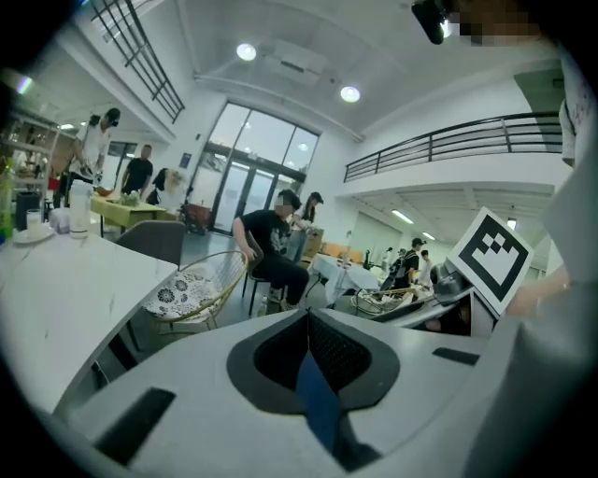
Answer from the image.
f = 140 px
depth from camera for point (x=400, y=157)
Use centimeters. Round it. 269 cm or so.
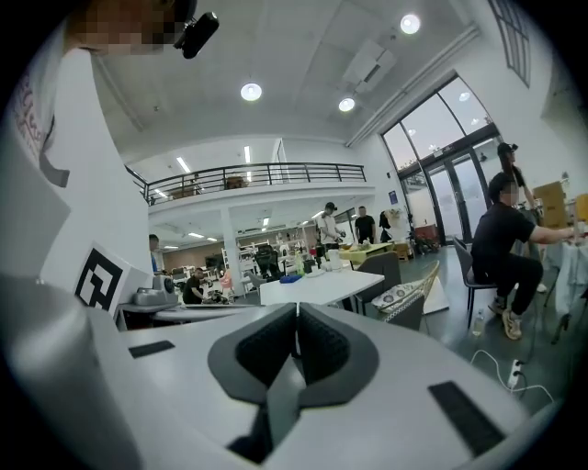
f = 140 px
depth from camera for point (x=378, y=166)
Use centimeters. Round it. 437 cm or so.
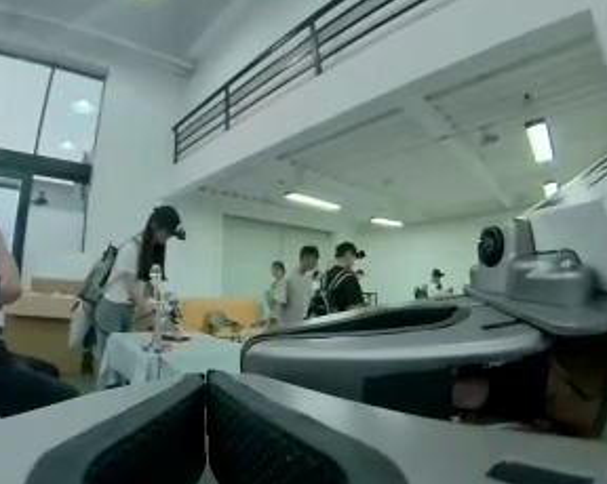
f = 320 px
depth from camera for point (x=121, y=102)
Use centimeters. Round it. 424 cm or so.
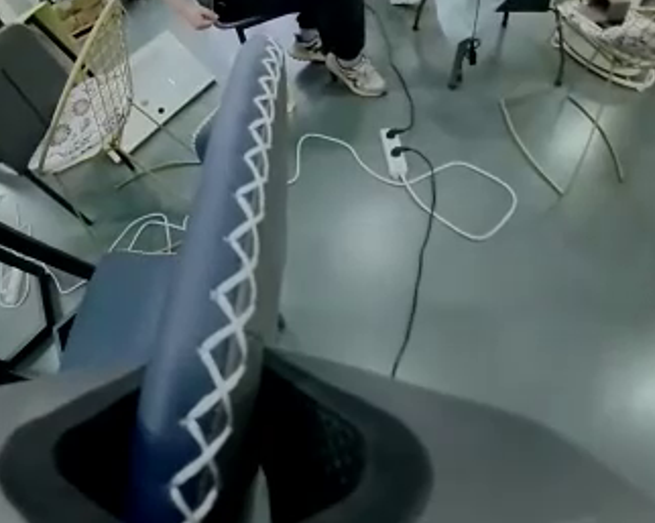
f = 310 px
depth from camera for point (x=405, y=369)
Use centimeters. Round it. 84 cm or so.
